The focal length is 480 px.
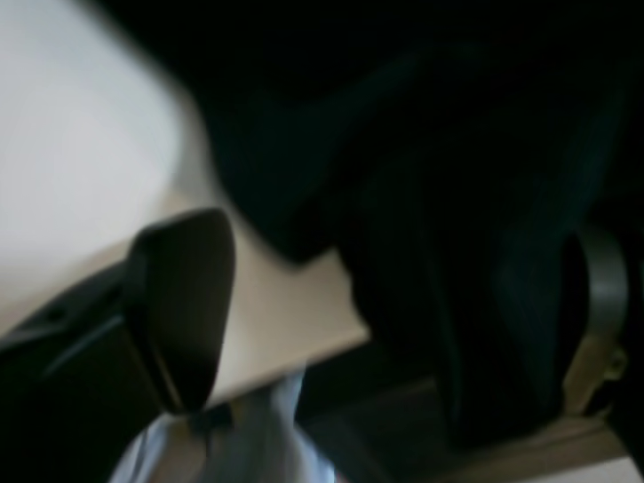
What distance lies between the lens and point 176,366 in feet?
0.29

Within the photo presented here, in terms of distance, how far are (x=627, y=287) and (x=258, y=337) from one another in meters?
0.11

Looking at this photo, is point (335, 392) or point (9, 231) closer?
point (9, 231)

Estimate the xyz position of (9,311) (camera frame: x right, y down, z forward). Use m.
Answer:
(-0.097, 0.022, 0.165)

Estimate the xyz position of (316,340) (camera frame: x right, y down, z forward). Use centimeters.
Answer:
(-0.1, 3.0, 14.6)

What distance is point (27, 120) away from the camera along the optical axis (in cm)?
12.6

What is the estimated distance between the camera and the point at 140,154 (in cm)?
12.2

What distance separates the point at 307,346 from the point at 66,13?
0.330ft

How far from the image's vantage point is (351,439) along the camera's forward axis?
0.58 meters

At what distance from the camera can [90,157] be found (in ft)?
0.42

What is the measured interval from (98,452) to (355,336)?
0.258 ft

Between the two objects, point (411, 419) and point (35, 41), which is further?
point (411, 419)

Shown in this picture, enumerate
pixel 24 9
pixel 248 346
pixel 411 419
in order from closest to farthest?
pixel 24 9 → pixel 248 346 → pixel 411 419

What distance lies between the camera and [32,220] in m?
0.14

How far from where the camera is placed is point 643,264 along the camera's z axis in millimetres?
67

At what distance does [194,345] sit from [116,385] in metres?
0.02

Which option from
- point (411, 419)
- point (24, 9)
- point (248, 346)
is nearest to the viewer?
point (24, 9)

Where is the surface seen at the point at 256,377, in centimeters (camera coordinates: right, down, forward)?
(-2.1, 4.5, 16.1)

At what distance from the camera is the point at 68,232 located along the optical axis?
0.465ft

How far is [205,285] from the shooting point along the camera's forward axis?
0.10 meters

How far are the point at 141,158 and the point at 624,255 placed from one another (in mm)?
106

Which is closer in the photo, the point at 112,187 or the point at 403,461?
the point at 112,187
